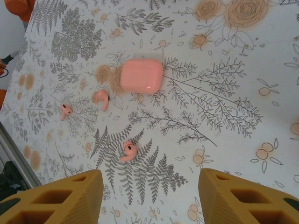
Operator: What's the camera depth reading for the floral tablecloth at (224, 106)? Give it in mm. Roughly is fine. Format: JSON
Robot: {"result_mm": 190}
Operator: When you look at this photo, can you tell me which of the two, the spot at pixel (264, 167) or the spot at pixel (92, 192), is positioned farther away from the camera that took it? Format: JSON
Robot: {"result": "spot at pixel (264, 167)"}
Operator: What's the distance from my viewpoint to the spot at pixel (111, 206)? Give it in mm. Roughly is fine. Format: JSON
Robot: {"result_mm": 257}
Operator: If you measured from the camera, how much farther would the spot at pixel (5, 98) be than the spot at pixel (89, 179)? Give it in mm. Roughly is fine. Format: JSON
Robot: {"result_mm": 411}
